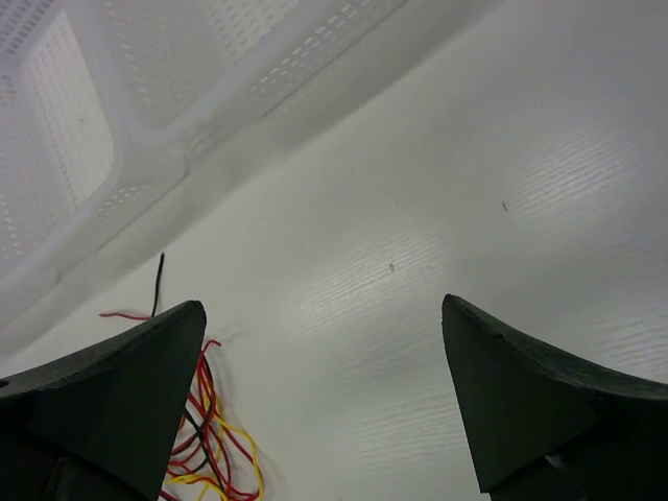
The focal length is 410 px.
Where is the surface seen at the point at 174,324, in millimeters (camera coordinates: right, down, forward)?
(-48, 21, 121)

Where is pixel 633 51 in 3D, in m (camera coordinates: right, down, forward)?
(0.177, -0.120, 0.243)

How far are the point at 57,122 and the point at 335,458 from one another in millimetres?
504

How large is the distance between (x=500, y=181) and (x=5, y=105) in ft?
1.864

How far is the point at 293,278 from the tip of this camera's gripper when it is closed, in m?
0.210

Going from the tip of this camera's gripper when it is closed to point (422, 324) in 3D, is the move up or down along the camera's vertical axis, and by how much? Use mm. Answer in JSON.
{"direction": "down", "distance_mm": 33}

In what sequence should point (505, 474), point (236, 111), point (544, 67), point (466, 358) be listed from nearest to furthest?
point (505, 474) < point (466, 358) < point (544, 67) < point (236, 111)

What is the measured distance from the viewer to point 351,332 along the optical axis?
333 millimetres

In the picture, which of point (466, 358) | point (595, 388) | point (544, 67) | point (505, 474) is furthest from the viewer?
point (544, 67)

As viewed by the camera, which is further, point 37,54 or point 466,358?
point 37,54

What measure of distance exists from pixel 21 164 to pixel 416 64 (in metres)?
0.461

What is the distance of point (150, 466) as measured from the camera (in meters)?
0.106

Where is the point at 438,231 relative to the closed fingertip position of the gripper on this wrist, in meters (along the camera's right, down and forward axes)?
(0.080, -0.035, 0.150)

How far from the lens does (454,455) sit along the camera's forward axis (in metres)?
0.298

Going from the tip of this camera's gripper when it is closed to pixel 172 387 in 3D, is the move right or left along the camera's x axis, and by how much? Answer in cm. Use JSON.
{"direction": "left", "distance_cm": 4.2}

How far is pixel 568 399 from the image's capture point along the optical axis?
0.068 metres

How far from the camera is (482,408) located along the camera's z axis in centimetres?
10.9

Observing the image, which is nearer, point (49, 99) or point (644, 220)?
point (644, 220)

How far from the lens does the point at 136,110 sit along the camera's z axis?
0.296 m

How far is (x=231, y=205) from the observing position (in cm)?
38.7

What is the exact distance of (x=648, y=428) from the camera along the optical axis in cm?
5.1

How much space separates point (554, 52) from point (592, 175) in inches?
3.27

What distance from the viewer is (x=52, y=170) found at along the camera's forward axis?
1.623ft

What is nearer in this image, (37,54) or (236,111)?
(236,111)

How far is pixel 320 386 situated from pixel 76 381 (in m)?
0.286

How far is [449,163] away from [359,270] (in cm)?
10.6

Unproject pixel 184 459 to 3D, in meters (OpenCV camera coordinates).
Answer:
(-0.158, 0.215, 0.425)
